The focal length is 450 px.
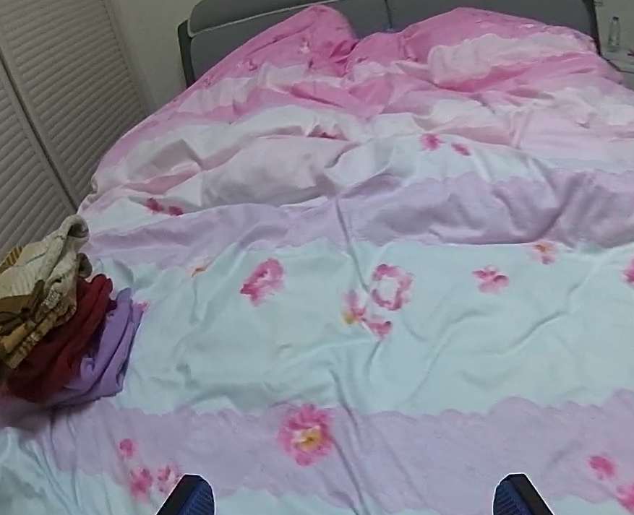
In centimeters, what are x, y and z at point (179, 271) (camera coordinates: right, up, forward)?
(-23.1, -1.8, 73.1)

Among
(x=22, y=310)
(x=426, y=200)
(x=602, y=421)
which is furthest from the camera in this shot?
(x=426, y=200)

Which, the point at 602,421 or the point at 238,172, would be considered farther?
the point at 238,172

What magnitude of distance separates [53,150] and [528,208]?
5.898ft

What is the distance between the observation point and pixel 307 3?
177.8cm

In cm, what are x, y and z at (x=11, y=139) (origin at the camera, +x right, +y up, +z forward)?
(-116.3, 52.7, 139.2)

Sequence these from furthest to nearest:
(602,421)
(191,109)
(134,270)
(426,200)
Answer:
1. (191,109)
2. (134,270)
3. (426,200)
4. (602,421)

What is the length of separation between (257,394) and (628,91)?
1.036m

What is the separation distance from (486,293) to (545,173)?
22.8 centimetres

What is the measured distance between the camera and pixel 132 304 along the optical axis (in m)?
0.684

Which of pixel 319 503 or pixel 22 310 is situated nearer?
pixel 319 503

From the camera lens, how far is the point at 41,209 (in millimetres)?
1559

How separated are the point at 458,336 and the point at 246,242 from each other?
0.351 m

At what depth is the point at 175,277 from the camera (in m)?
0.725

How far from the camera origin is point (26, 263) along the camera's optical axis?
0.581m

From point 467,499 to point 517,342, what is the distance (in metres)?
0.212

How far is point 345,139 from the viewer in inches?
32.03

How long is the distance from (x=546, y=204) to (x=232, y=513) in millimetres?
590

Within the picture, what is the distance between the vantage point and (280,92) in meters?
1.086

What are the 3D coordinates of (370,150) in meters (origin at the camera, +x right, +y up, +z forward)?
(0.086, 0.182, 0.736)

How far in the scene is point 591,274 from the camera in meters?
0.550

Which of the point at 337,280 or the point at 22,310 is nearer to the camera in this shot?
the point at 22,310

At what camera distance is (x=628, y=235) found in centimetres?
55.9
